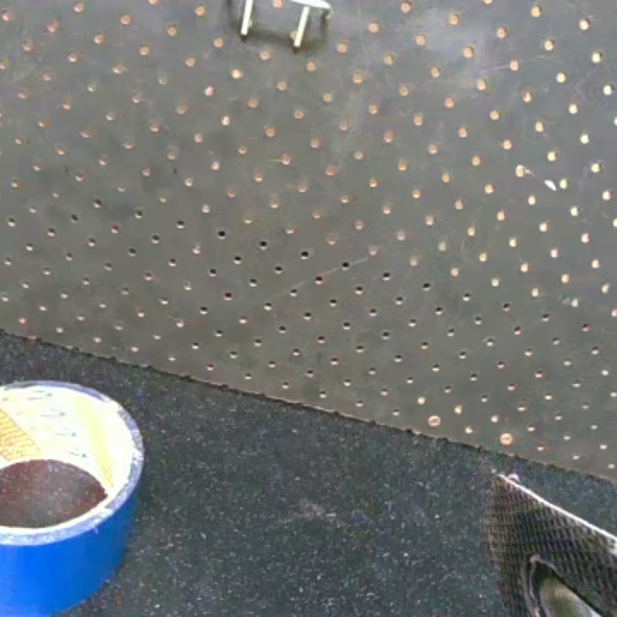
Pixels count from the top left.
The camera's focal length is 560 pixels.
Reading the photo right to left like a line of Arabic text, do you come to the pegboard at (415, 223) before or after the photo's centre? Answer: before
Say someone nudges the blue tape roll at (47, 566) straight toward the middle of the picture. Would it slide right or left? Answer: right
